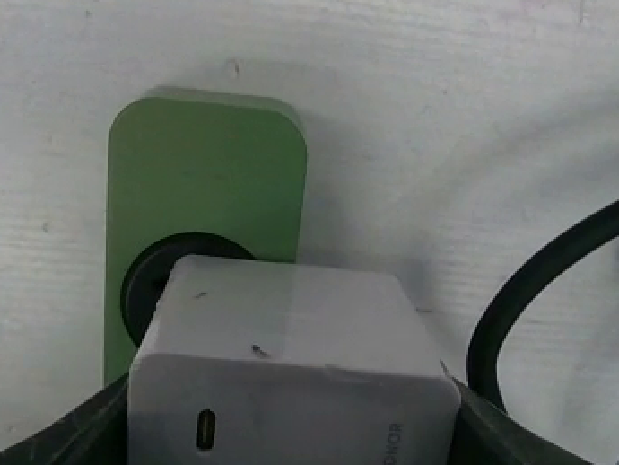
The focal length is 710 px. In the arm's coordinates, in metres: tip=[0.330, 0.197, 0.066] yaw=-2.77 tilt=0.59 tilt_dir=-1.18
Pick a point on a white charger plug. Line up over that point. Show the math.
White charger plug: pixel (291, 386)
Spot straight below the gripper: (289, 392)
Offset right in the image ≈ 0.001 m
Offset up in the image ≈ 0.014 m
Image right, in the arm's axes = (cos(yaw), sin(yaw)) = (cos(-2.77), sin(-2.77)) = (-0.932, -0.363)
Image up, in the arm's axes = (-sin(yaw), cos(yaw)) = (0.363, -0.932)
Move = offset right · image right + offset up · image up = 0.001 · (-0.932, -0.363) + 0.014 · (0.363, -0.932) = (0.004, -0.013) m
Target = tip + move = (0.330, 0.197) + (0.004, -0.013) = (0.334, 0.184) m
Length of the move = √(0.004² + (-0.013)²) = 0.014 m
Lined up to begin with (within 0.02 m)? 0.014 < 0.02, so yes
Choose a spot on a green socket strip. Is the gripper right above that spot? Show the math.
Green socket strip: pixel (203, 162)
Spot straight below the gripper: (289, 392)
Offset right in the image ≈ -0.020 m
Offset up in the image ≈ 0.045 m
Image right, in the arm's axes = (cos(yaw), sin(yaw)) = (cos(-2.77), sin(-2.77)) = (-0.932, -0.363)
Image up, in the arm's axes = (-sin(yaw), cos(yaw)) = (0.363, -0.932)
Move = offset right · image right + offset up · image up = -0.020 · (-0.932, -0.363) + 0.045 · (0.363, -0.932) = (0.035, -0.035) m
Target = tip + move = (0.330, 0.197) + (0.035, -0.035) = (0.365, 0.162) m
Length of the move = √(0.035² + (-0.035)²) = 0.049 m
Lined up (within 0.02 m)? 0.049 ≥ 0.02, so no
